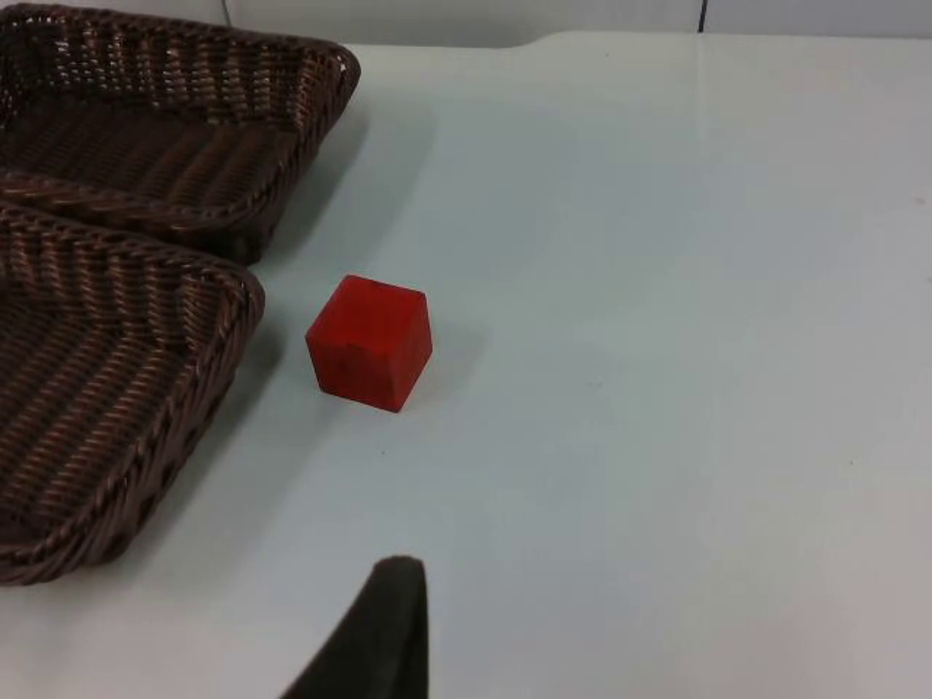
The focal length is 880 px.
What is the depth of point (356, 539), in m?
0.439
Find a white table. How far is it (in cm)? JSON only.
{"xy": [699, 290], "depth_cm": 53.5}
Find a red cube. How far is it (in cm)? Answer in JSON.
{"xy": [370, 342], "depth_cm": 45.6}
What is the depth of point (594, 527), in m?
0.436
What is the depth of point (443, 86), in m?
0.687
